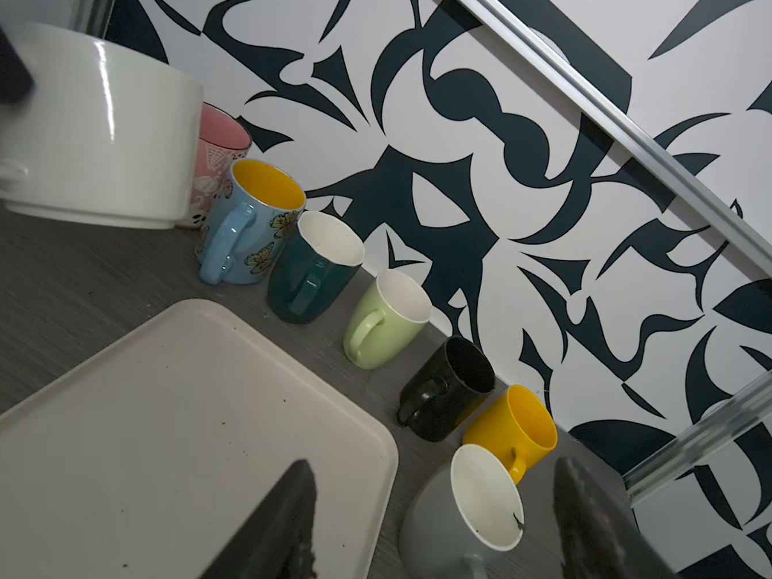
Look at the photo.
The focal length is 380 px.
From the teal mug located at 321,258, in which camera directions and by how much does the yellow mug located at 512,429 lie? Left/right, up/down, forward/back please.
A. right 0.208 m, down 0.186 m, forward 0.037 m
B. left 0.208 m, up 0.186 m, forward 0.037 m
C. left 0.208 m, down 0.186 m, forward 0.037 m
D. right 0.208 m, up 0.186 m, forward 0.037 m
A.
Is the teal mug located at 321,258 too wide to be grasped by fingers that can open only to 0.03 m?
A. No
B. Yes
B.
If the handle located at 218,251 were picked up and set down at the yellow mug located at 512,429, which way would it have moved across the image: left or right?
A. left
B. right
B.
